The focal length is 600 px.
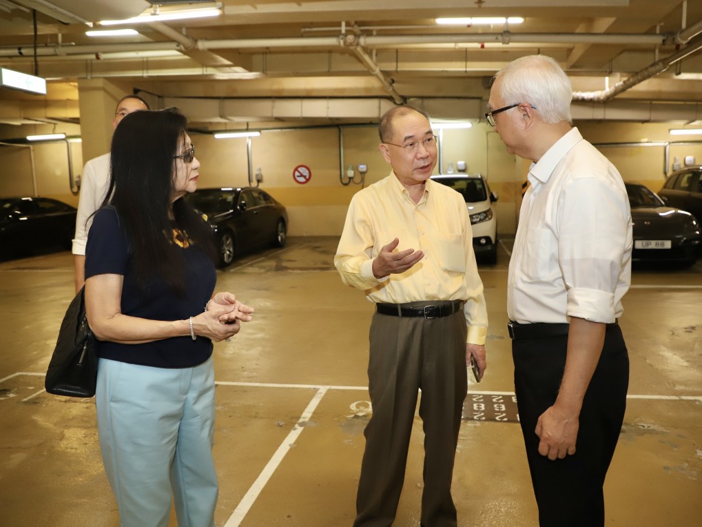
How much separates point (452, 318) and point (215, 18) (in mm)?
6183

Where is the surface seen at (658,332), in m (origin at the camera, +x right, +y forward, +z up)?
(2.88, 5.65, -0.64)

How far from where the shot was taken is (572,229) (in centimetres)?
149

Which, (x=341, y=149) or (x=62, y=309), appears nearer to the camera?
(x=62, y=309)

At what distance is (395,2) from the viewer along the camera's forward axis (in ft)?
22.2

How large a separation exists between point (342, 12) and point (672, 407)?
5.44 m

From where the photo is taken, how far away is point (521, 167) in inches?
575

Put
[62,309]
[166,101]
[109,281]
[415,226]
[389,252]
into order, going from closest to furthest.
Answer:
[109,281] → [389,252] → [415,226] → [62,309] → [166,101]

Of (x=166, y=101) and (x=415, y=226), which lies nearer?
(x=415, y=226)

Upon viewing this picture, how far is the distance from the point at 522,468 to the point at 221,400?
2.04m

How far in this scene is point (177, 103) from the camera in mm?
12732

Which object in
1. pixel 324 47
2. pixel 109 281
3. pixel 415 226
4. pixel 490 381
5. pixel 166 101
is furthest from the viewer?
pixel 166 101

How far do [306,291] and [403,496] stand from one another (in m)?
5.26

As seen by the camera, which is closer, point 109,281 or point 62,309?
point 109,281

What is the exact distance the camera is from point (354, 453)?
10.7 ft

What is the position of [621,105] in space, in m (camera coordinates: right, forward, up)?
(5.93, 13.18, 3.46)

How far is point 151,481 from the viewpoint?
1.78m

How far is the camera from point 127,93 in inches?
432

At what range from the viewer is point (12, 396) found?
13.8ft

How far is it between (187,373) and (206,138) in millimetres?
14874

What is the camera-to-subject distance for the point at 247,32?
30.3 feet

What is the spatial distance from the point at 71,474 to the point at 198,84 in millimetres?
10913

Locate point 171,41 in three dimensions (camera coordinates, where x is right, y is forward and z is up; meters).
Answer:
(-2.46, 8.25, 3.04)
